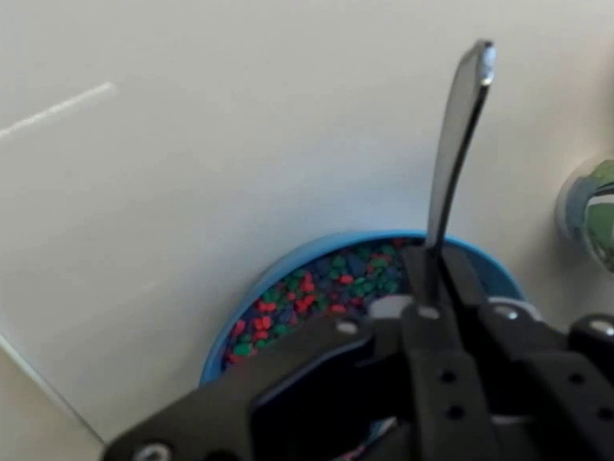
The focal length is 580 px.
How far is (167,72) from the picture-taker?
0.266 m

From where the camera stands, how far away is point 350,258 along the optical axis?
0.278 meters

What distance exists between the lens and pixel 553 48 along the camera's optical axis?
302mm

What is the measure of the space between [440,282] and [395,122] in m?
0.164

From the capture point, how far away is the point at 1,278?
0.946 ft

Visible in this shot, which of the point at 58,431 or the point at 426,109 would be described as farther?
the point at 58,431

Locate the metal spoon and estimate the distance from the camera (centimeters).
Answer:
[458, 139], 13.7 centimeters

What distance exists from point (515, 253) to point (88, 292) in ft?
0.806

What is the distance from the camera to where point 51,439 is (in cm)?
33.3

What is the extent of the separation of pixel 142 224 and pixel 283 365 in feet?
0.666

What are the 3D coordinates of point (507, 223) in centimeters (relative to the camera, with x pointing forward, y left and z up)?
(34.3, -11.9, 0.4)

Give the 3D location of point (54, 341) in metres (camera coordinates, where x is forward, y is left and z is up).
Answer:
(0.308, 0.132, -0.058)

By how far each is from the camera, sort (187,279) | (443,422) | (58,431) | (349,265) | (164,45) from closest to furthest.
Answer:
(443,422)
(164,45)
(349,265)
(187,279)
(58,431)

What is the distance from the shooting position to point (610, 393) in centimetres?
9.2

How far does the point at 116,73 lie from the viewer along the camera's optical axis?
0.261 meters

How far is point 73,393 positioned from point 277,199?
0.157 metres

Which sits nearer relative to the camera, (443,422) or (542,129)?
(443,422)

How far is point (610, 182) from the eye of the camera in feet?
1.010
